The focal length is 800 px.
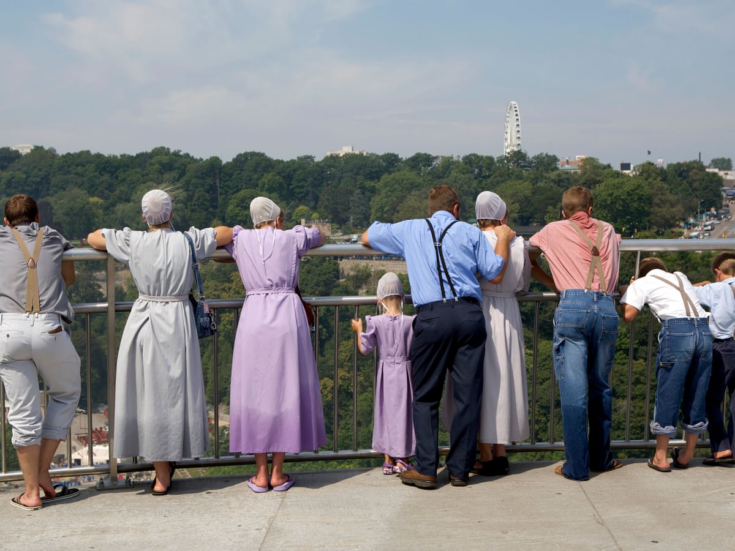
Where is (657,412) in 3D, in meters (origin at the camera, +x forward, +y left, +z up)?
(4.45, -1.61, -0.76)

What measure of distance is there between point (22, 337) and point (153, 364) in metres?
0.62

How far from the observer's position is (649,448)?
16.4 ft

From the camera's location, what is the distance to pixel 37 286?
386 cm

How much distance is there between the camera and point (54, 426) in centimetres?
396

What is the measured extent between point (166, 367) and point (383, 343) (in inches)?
46.0

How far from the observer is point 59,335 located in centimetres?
388

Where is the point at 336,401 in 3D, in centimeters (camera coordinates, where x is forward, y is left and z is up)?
(460, 18, -73)

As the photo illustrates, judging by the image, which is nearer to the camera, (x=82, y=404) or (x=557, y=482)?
(x=557, y=482)

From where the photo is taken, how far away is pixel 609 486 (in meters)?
4.24

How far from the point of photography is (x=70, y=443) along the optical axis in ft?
14.5

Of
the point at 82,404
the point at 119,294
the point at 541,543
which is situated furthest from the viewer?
the point at 82,404

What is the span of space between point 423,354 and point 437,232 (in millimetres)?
633

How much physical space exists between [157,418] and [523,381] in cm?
195

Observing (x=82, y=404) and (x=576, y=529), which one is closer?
(x=576, y=529)

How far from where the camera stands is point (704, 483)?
14.2 feet

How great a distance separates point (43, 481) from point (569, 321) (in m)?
2.83

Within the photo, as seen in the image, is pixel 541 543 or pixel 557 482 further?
pixel 557 482

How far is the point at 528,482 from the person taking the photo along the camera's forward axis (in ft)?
14.1

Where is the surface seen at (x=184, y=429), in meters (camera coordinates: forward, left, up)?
(4.05, 0.93, -0.78)

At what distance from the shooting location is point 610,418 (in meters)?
4.43

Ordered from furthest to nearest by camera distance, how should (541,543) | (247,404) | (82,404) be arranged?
(82,404)
(247,404)
(541,543)

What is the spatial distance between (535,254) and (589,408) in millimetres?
915
